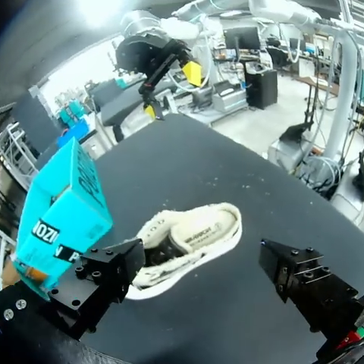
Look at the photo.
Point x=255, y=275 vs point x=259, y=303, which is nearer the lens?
That would be point x=259, y=303.
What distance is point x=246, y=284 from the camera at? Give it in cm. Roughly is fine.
The depth is 21 centimetres.
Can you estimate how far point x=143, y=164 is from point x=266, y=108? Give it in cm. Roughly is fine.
It comes to 214 centimetres.
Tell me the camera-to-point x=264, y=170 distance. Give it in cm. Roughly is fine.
It's roughly 34 centimetres from the lens.
